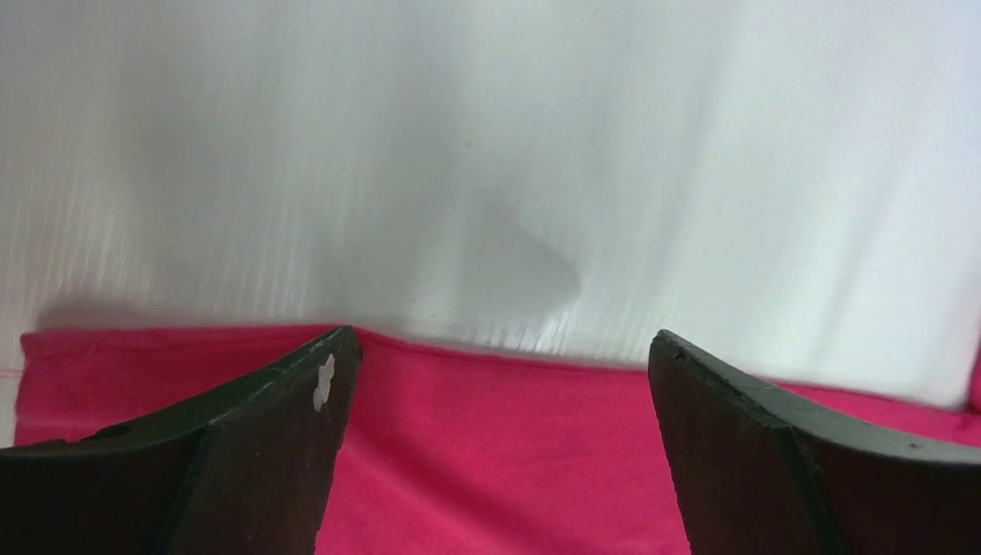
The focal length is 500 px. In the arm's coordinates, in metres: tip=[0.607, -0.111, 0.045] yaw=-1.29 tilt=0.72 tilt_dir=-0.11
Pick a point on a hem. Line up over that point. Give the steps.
Hem: at (498, 362)
Spot straight below the gripper: (481, 325)
Error right in the picture ≈ 0.005 m
Error up in the picture ≈ -0.014 m
Picture right, in the arm's axes = (cos(yaw), sin(yaw)) = (cos(-1.29), sin(-1.29)) = (0.277, -0.961)
Picture up, in the arm's axes = (-sin(yaw), cos(yaw)) = (0.961, 0.277)
Move = error right × picture right + error up × picture up = 0.005 × (0.277, -0.961) + (-0.014) × (0.961, 0.277) = (-0.012, -0.009) m
Target = tip + move = (0.607, -0.111) + (-0.012, -0.009) = (0.595, -0.120) m
Length of the move = √((-0.012)² + (-0.009)²) = 0.015 m
Lined up before moving (within 0.02 m)? 0.015 < 0.02, so yes
